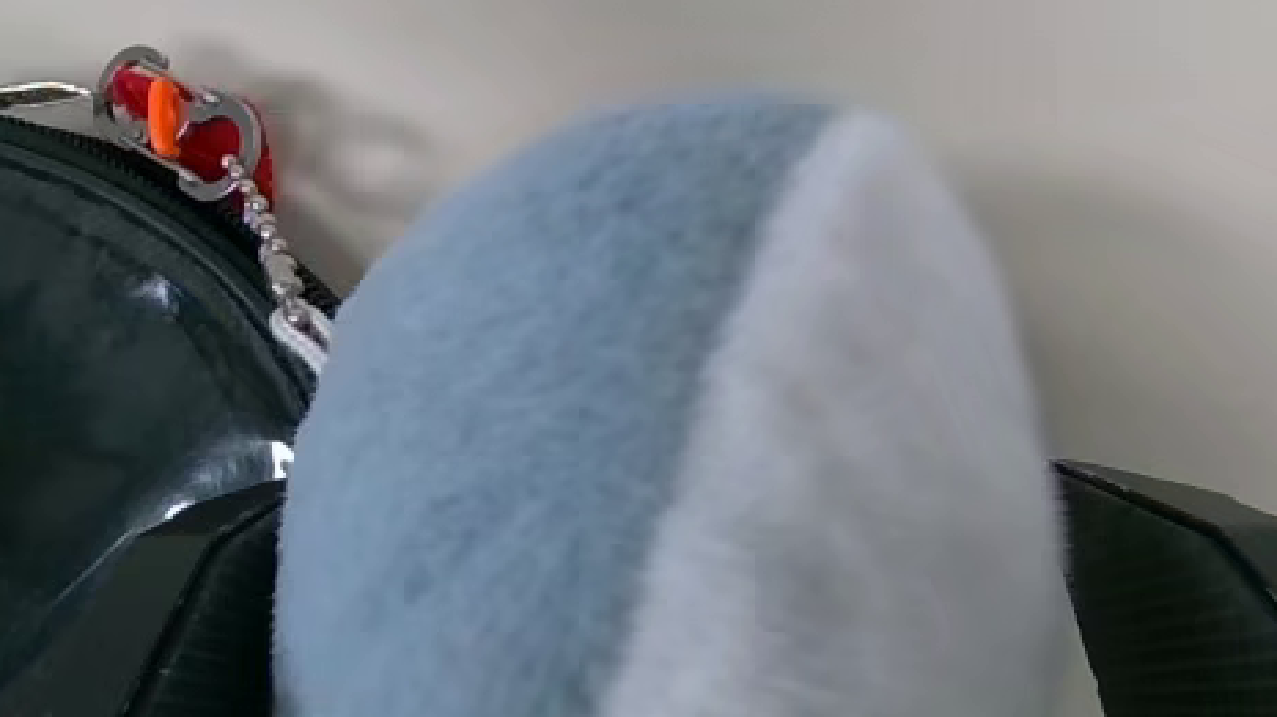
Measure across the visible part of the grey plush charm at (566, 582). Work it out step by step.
True span: about 5.7 cm
Edges: (281, 582), (1061, 582)
Apparent span = 1061 - 281 = 780 px
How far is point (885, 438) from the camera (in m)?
0.07
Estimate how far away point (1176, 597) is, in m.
0.08
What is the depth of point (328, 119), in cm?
15.0
